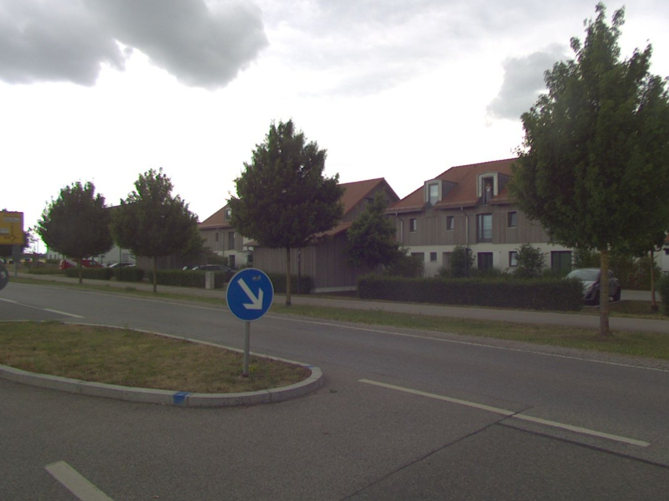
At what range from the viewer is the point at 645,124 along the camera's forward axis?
9.91 meters

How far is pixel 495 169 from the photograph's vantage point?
41.4 meters

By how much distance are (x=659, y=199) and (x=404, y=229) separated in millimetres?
32031

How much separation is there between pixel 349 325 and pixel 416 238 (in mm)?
29819

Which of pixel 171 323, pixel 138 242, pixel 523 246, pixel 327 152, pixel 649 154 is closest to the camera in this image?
pixel 649 154

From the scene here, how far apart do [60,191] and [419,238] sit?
89.4 feet

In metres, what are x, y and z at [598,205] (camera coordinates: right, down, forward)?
(5.31, -0.88, 9.75)

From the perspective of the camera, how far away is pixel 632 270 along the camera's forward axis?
27.6 meters

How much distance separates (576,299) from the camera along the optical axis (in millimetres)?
17297

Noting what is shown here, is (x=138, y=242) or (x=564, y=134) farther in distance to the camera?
(x=138, y=242)

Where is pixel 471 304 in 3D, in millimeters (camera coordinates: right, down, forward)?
(5697, 2174, 20394)

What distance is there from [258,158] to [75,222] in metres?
21.3

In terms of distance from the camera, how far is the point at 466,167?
4433cm

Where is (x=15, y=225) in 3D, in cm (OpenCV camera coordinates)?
(-2808, -215, 4589)

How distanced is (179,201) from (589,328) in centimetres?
2267

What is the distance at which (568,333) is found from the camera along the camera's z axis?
1280cm

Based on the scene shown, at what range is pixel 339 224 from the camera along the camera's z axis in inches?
800

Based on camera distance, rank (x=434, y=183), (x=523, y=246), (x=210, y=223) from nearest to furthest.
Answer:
(x=523, y=246), (x=434, y=183), (x=210, y=223)

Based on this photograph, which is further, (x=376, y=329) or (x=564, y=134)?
(x=376, y=329)

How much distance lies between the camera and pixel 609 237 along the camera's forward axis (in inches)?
426

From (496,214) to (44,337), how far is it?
3268 centimetres

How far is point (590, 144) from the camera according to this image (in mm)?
9760

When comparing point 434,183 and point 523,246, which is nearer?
point 523,246
